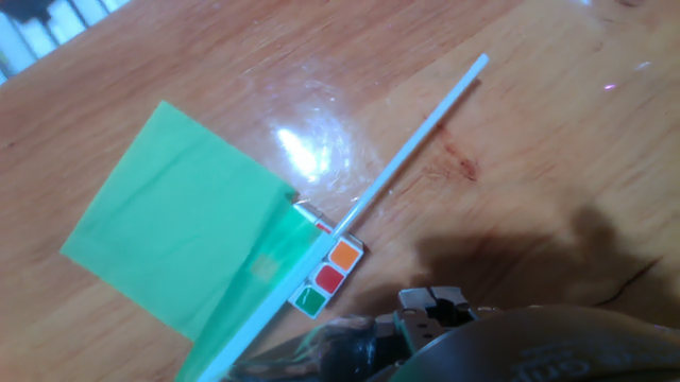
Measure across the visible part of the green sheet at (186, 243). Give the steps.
True size ≈ 13.8 cm
Edges: (143, 307), (246, 156)
Size in the image = √((246 - 143)² + (307 - 156)²) = 183 px
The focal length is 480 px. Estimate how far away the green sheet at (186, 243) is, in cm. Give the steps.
Depth = focal length × true size / size in the image = 480 × 13.8 / 183 = 36.2 cm
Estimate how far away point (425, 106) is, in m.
0.36
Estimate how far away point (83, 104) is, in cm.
36.4
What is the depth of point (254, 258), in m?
0.31
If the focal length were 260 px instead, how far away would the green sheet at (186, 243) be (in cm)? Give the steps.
Depth = focal length × true size / size in the image = 260 × 13.8 / 183 = 19.6 cm
